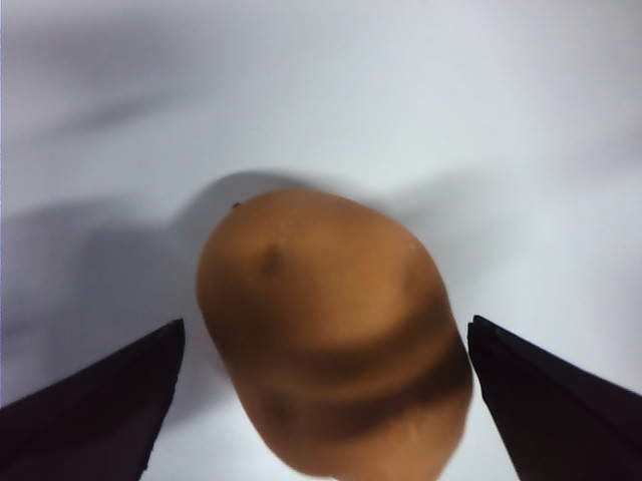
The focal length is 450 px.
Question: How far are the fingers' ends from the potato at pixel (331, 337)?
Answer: Approximately 0.8 in.

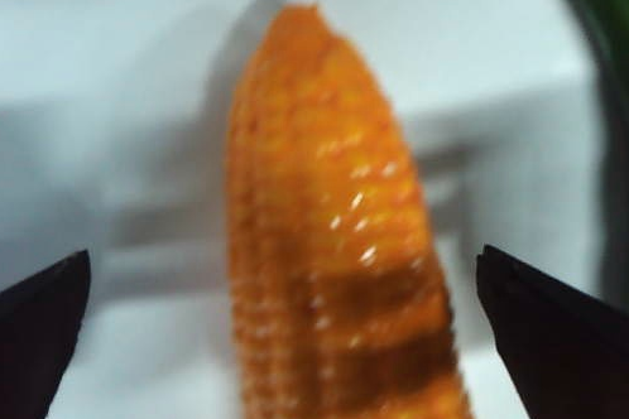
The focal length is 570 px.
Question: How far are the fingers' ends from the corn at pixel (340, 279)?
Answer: Approximately 1.1 in.

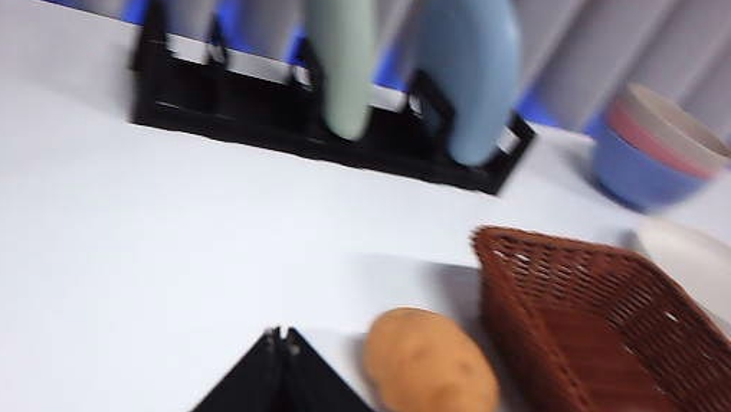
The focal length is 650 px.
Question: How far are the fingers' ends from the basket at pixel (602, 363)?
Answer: Approximately 17.6 in.

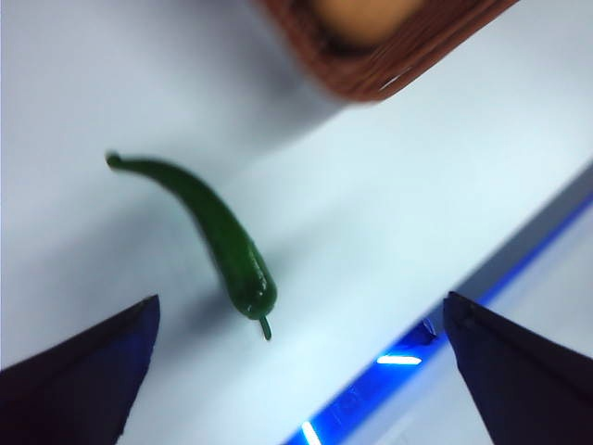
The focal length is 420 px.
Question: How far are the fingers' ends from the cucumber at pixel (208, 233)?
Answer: Approximately 6.6 in.

